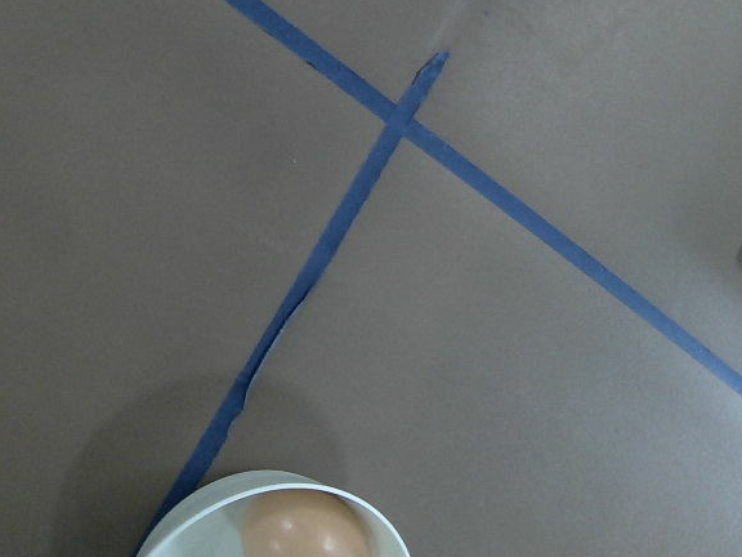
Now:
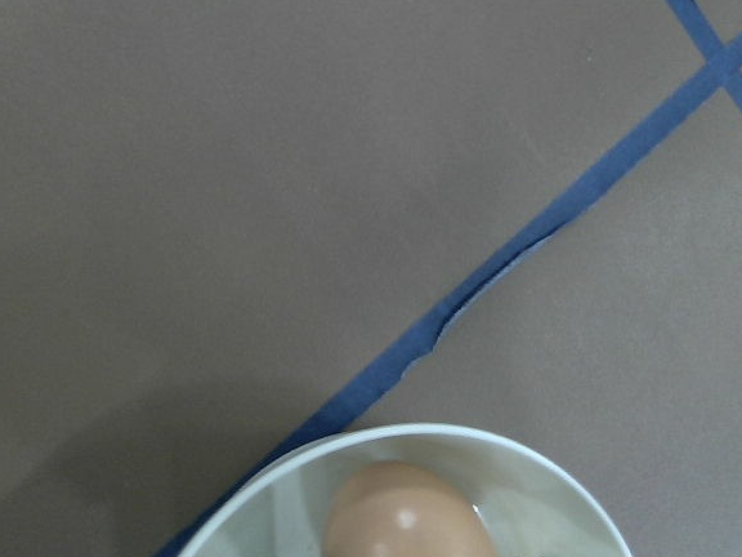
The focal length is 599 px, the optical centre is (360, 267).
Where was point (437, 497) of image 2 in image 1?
[267, 512]
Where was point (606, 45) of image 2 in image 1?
[304, 144]
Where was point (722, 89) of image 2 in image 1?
[402, 142]
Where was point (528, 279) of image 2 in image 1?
[297, 335]
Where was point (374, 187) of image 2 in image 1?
[162, 320]
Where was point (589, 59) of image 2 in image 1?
[294, 160]
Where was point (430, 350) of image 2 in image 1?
[242, 411]
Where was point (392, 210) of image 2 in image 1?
[181, 331]
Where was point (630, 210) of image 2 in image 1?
[357, 258]
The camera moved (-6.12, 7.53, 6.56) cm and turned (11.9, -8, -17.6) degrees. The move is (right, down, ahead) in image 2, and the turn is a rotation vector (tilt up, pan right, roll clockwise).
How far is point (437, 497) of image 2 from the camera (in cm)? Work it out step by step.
Same point in image 1: (267, 512)
Lens distortion: small
With the camera's turn undone = (267, 512) rotated by (-11.9, 8, 17.6) degrees = (249, 632)
Disparity in x = 249 - 437 = -188 px
Pixels from centre = 249 - 360 = -111 px
Depth = (focal length * move right - pixels from centre * move ahead) / disparity = (599 * (-6.12) - (-111) * 6.56) / (-188) = (-3665.88 - (-728.16)) / (-188) = -2937.72 / (-188) = 15.6 cm
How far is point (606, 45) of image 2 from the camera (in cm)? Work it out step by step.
Same point in image 1: (304, 144)
Lens distortion: small
With the camera's turn undone = (304, 144) rotated by (-11.9, 8, 17.6) degrees = (407, 270)
Disparity in y = 270 - 45 = 225 px
Pixels from centre = 270 - 267 = 3 px
Depth = (focal length * move down - pixels from centre * move ahead) / disparity = (599 * 7.53 - 3 * 6.56) / 225 = (4510.47 - 19.68) / 225 = 4490.79 / 225 = 20.0 cm
